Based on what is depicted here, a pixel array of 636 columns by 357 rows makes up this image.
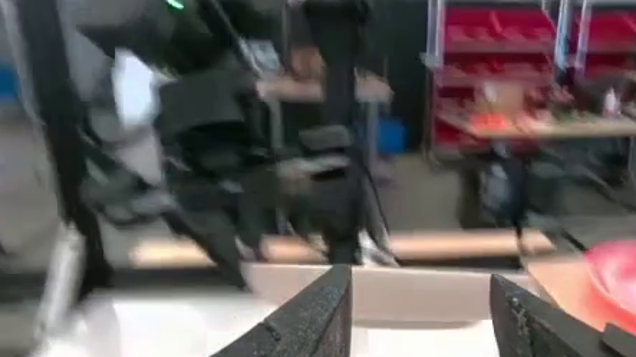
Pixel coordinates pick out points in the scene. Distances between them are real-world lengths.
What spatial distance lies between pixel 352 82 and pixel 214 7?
27.6 centimetres

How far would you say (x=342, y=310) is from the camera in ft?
0.28

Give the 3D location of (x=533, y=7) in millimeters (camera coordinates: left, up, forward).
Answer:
(-1774, 1409, 3710)

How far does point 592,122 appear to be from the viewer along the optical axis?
2.77 meters

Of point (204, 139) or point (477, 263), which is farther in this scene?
point (477, 263)

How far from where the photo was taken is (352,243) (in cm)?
66.7

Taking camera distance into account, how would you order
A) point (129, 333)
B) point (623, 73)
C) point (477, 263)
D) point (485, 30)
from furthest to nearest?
point (485, 30)
point (623, 73)
point (477, 263)
point (129, 333)

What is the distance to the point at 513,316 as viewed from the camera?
8.4 cm

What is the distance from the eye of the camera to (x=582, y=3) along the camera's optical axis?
3687 mm

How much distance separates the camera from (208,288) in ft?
2.22

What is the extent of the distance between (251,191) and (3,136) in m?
4.56

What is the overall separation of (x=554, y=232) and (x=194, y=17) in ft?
9.20

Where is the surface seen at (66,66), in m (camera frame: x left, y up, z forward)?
(0.296, 0.132, 0.593)

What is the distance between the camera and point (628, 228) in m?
2.68

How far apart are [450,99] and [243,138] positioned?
3.74 metres

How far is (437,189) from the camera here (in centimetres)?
352.5

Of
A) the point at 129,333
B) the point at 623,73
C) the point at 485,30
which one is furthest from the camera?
the point at 485,30

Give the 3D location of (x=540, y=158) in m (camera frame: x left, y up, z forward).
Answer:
(-1.429, 0.132, 2.854)

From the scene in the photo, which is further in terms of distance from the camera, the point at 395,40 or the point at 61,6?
the point at 395,40

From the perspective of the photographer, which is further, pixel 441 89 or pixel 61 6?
pixel 441 89

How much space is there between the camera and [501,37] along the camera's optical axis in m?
3.73

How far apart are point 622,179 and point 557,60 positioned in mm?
1138

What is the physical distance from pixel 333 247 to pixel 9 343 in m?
1.85
